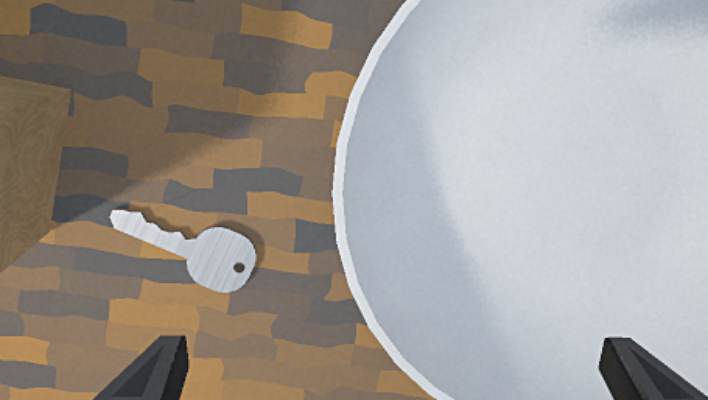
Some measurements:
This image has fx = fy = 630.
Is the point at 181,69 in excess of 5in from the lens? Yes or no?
yes
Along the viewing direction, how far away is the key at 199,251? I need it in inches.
8.7in
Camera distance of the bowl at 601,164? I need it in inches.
8.9in
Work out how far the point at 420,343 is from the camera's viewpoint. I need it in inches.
8.4in
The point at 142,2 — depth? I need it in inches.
7.9in
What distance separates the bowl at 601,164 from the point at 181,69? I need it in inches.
5.9in
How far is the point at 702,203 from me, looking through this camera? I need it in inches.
9.1in
